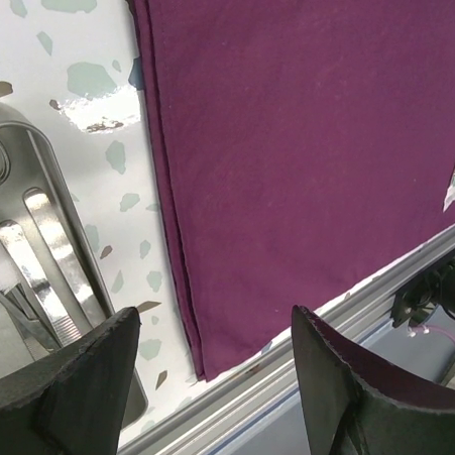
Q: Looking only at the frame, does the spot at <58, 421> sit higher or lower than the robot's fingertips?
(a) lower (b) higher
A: (a) lower
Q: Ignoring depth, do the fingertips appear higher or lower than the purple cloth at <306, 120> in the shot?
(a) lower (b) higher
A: (a) lower
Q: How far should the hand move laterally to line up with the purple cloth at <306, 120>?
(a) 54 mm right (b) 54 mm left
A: (a) 54 mm right
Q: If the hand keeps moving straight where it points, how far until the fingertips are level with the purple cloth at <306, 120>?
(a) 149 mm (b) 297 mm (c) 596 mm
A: (a) 149 mm
